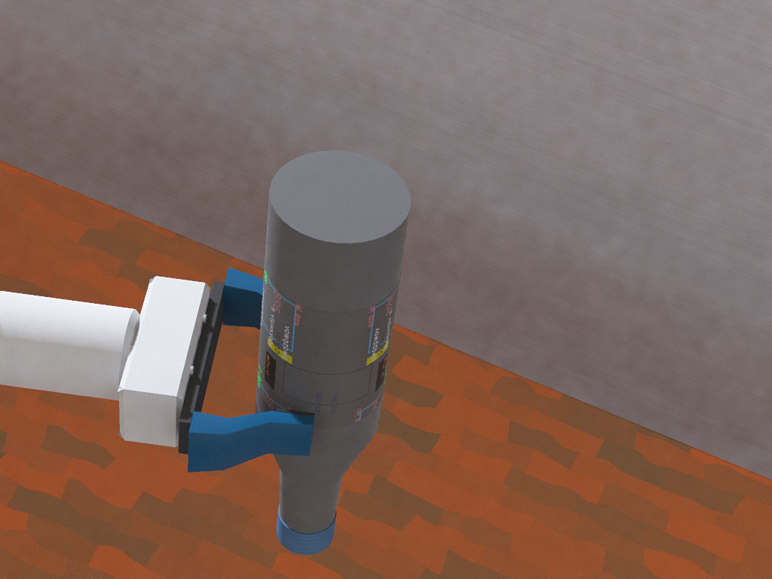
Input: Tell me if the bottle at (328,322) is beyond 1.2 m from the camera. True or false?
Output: false
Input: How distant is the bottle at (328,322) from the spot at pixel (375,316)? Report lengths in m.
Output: Best guess: 0.022 m.
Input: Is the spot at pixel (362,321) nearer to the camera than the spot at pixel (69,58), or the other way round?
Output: Pretty sure it's the spot at pixel (362,321).
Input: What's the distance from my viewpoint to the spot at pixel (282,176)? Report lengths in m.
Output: The camera is 0.685 m from the spot at pixel (282,176).
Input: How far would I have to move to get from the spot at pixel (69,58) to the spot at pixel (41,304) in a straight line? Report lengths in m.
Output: Estimated: 0.567 m.
